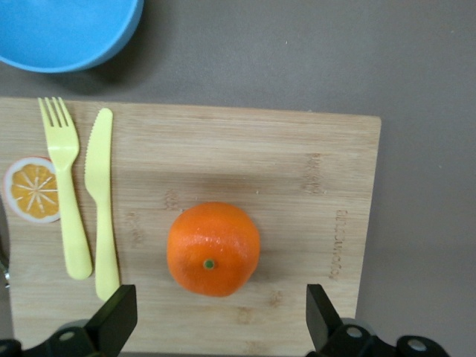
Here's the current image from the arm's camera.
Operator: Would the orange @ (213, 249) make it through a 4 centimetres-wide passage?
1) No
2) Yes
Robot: 1)
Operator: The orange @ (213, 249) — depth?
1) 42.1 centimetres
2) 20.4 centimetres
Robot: 2)
